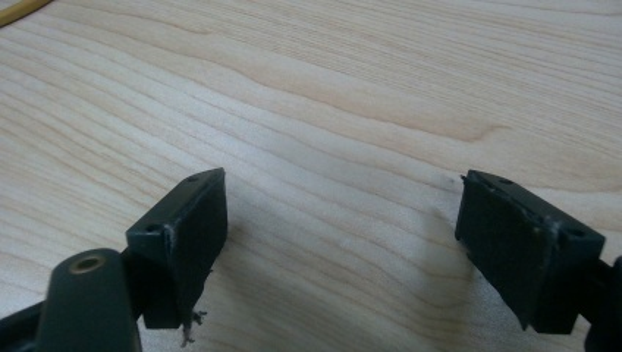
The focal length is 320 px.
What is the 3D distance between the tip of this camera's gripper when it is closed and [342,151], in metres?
0.017

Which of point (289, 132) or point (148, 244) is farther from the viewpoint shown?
point (289, 132)

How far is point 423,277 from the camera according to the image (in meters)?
0.098

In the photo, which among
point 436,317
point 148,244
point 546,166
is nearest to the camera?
point 148,244

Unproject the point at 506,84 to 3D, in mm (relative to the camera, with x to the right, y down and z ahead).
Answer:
(84, -39, 136)

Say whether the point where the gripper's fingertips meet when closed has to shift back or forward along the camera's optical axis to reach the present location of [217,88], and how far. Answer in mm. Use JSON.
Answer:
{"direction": "forward", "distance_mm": 22}

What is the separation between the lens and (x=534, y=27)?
6.00 inches

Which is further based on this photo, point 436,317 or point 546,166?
point 546,166

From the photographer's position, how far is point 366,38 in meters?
0.149

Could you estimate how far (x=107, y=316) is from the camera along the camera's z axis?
0.148 feet

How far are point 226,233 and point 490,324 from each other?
0.084 m

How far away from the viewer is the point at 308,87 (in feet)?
0.442

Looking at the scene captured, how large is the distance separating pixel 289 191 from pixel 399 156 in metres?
0.043

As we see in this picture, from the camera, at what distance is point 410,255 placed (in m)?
0.101

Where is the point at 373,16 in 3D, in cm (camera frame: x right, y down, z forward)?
(3.1, -7.8, 15.6)

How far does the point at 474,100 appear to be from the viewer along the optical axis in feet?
0.431

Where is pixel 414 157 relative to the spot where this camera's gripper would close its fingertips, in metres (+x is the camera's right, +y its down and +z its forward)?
(0.030, -0.013, 0.006)

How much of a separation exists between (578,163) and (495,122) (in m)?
0.032

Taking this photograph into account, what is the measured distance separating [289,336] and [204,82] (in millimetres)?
105

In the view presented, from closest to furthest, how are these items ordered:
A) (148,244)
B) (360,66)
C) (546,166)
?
1. (148,244)
2. (546,166)
3. (360,66)

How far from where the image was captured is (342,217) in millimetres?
107

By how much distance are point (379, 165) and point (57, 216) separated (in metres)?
0.113

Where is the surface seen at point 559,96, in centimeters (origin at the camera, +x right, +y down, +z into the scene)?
(10.4, -3.3, 13.2)

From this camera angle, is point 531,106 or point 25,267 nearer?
point 25,267

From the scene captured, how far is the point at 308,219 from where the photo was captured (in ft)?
0.351

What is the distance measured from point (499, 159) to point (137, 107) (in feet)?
0.470

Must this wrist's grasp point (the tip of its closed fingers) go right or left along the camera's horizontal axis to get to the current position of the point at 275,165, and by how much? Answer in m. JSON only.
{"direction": "left", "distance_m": 0.022}
